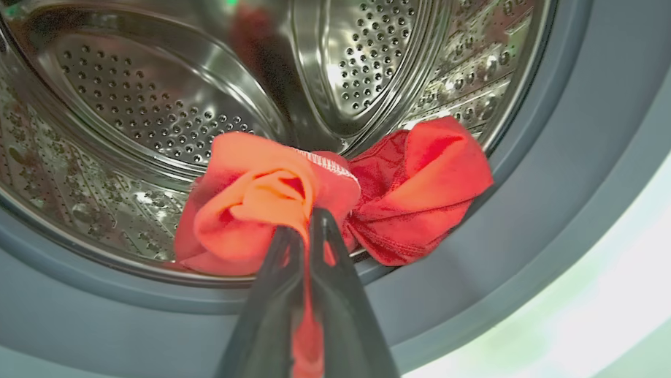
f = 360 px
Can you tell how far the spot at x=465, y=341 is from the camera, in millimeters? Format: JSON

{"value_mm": 171}

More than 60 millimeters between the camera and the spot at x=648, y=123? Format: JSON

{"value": true}

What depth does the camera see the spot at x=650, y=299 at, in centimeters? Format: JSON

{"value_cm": 16.3}

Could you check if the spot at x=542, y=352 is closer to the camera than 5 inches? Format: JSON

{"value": false}

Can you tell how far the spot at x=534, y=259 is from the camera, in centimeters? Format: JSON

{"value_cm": 16.8}

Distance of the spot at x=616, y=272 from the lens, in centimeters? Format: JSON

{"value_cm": 15.6}

